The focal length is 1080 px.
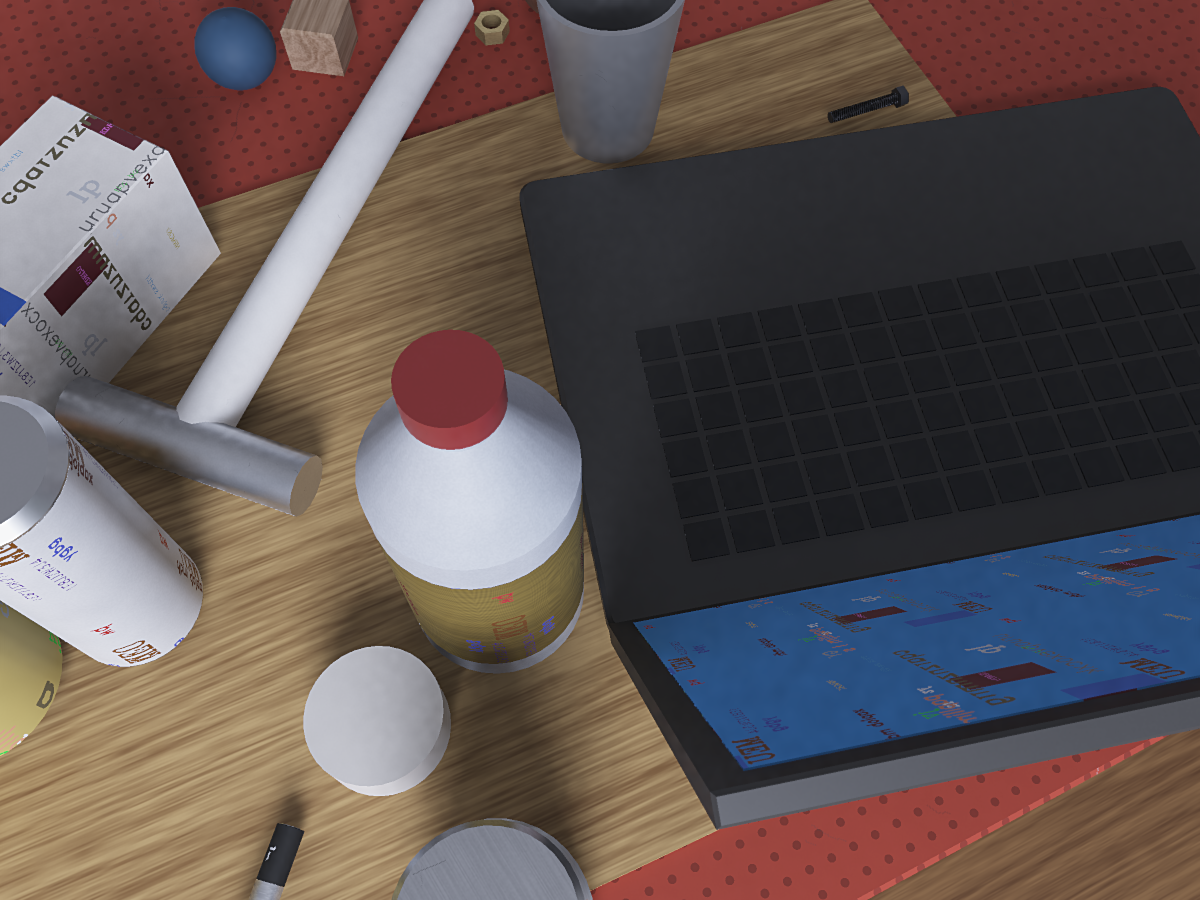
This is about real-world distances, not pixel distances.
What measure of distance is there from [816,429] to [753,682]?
7.40 inches

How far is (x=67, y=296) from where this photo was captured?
0.437m

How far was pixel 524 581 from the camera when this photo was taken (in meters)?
0.341

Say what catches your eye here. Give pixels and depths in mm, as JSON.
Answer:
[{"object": "cap", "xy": [377, 721], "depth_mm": 397}, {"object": "can", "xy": [86, 548], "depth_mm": 344}]

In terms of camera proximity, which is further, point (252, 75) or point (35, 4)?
point (35, 4)

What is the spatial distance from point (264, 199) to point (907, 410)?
0.323m

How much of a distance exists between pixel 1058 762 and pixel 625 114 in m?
0.336

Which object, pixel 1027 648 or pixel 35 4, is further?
pixel 35 4

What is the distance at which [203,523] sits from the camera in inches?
17.97

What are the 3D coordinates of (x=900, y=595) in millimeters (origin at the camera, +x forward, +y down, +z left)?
(381, 51, -106)

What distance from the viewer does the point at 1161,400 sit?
1.543 ft

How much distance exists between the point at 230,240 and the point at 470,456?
0.283 m

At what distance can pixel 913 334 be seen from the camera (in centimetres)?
48.4

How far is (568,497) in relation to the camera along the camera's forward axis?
0.327m

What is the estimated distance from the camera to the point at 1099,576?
0.356 meters

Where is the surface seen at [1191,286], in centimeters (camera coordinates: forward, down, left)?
(49.7, -7.5, -27.2)

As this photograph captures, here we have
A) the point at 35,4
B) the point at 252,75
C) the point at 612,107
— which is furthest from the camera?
the point at 35,4

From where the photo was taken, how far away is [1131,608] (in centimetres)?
30.6
